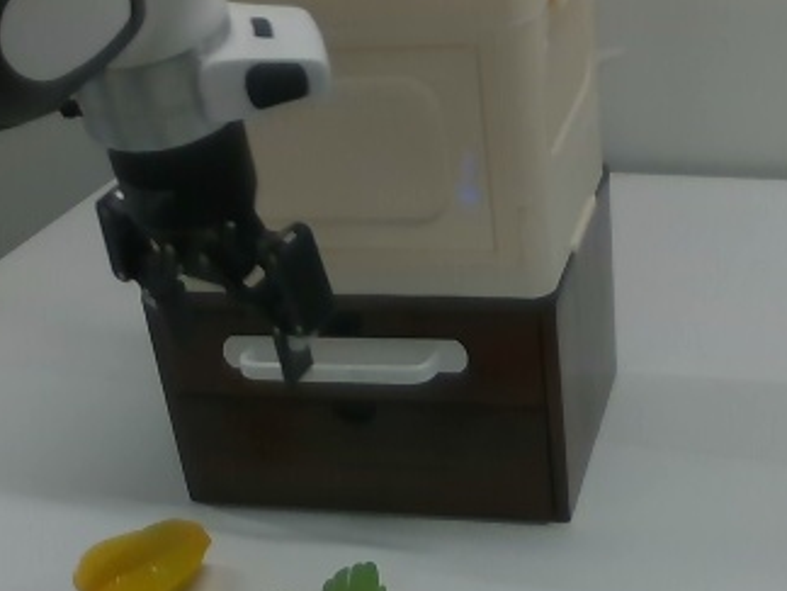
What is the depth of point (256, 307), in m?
0.837
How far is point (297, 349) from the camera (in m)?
0.852
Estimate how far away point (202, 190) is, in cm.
78.0
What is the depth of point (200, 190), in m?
0.780
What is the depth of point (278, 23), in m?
0.769
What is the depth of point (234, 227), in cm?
80.6
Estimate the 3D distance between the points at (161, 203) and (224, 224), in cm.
4.1
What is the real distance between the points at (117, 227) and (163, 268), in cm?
3.9
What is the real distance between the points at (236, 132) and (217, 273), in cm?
8.4
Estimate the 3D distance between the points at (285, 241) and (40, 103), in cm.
17.3
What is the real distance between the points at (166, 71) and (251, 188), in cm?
9.7
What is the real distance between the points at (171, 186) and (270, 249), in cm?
6.3
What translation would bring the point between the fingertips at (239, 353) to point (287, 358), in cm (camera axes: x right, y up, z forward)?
3.2, -0.6, -4.2
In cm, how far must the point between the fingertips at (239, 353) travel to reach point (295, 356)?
5.6
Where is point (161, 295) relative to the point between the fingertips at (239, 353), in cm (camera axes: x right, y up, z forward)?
-4.7, 3.5, -0.7
